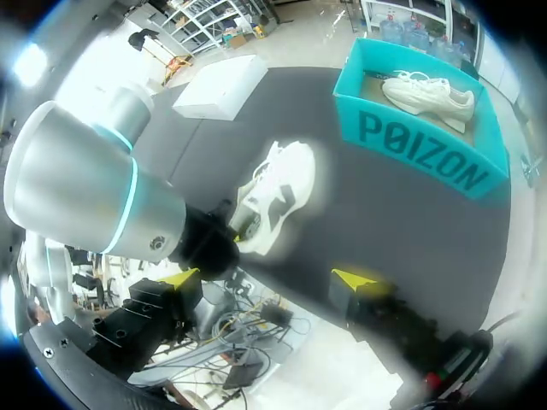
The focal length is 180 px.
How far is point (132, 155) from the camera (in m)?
1.067
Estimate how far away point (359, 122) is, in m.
0.302
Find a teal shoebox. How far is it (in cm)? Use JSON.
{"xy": [373, 130], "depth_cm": 29.8}
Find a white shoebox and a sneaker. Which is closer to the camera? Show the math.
White shoebox: pixel (219, 90), depth ~ 53.6 cm
Sneaker: pixel (279, 187), depth ~ 36.6 cm
Comparison: 36.6 < 53.6
Closer: sneaker
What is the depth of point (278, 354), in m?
0.768
